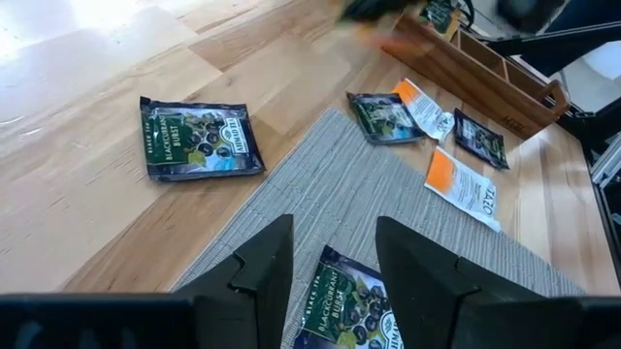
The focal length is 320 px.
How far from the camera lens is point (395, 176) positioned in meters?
0.281

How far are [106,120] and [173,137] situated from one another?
1.64 inches

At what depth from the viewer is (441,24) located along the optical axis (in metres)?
0.417

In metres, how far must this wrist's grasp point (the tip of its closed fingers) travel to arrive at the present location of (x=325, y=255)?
0.102

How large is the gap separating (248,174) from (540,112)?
0.398 m

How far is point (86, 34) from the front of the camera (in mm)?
229

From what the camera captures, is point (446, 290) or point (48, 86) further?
point (48, 86)

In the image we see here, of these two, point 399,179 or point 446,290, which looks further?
point 399,179

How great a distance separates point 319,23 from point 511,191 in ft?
0.966

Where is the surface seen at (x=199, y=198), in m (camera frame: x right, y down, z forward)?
(-0.071, 0.013, 0.196)

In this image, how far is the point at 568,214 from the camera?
36.9cm

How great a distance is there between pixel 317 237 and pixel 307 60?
0.196 m

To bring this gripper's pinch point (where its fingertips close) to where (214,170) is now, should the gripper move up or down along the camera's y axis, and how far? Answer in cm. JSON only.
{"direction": "up", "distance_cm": 2.4}

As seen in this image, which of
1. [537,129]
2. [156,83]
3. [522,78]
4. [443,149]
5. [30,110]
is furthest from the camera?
[522,78]

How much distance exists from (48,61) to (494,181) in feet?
1.330

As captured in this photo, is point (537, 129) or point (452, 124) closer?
point (452, 124)

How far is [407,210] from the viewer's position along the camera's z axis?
0.263 m

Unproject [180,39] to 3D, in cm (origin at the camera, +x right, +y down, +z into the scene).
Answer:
(-11.2, -11.8, 26.7)

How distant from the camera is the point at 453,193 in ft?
0.982

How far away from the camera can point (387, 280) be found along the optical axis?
0.094 metres

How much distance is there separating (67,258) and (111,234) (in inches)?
0.82

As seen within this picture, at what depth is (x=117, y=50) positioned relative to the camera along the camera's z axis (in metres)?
0.232

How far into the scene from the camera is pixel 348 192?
248 millimetres

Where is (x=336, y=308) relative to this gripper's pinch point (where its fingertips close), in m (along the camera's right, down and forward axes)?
(0.004, 0.060, 0.079)

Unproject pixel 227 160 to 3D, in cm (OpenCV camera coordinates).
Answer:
(-5.8, -1.1, 21.3)

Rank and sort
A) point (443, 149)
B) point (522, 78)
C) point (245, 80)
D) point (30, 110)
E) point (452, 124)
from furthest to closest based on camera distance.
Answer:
1. point (522, 78)
2. point (452, 124)
3. point (443, 149)
4. point (245, 80)
5. point (30, 110)

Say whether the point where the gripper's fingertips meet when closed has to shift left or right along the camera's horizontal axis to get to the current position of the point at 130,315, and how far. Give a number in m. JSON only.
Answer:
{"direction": "left", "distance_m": 0.030}
